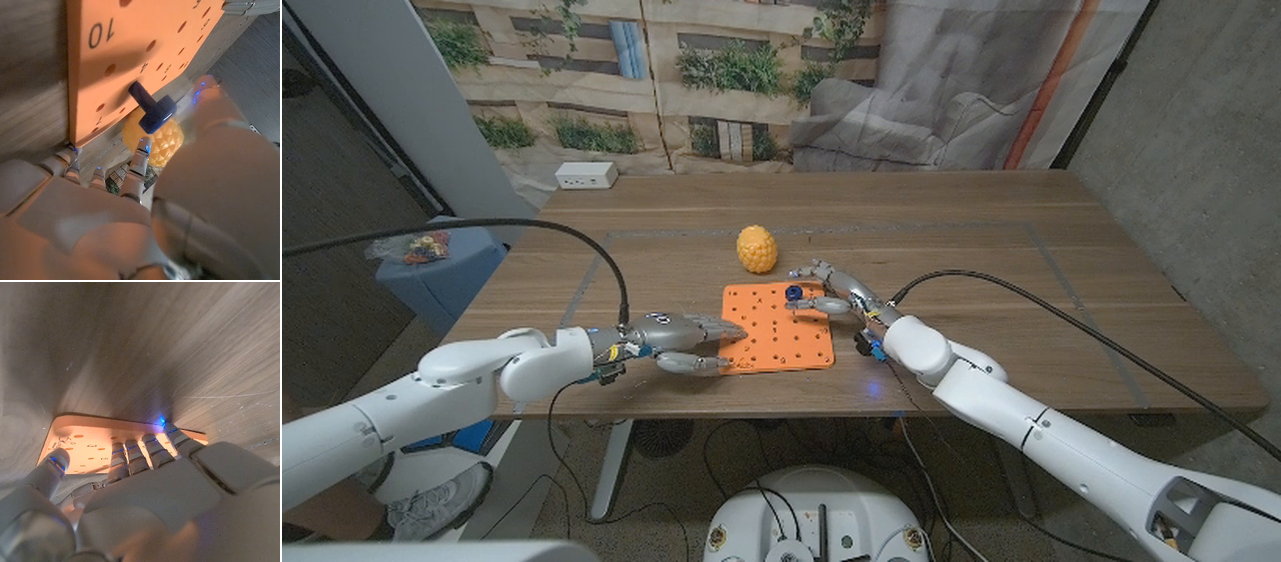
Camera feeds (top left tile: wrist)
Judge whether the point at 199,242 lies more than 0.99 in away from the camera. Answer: Yes.
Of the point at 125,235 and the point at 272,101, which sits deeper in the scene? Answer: The point at 272,101.
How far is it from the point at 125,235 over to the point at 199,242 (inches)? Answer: 1.0 in.
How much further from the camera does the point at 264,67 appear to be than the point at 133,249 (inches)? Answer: 60.3 in.
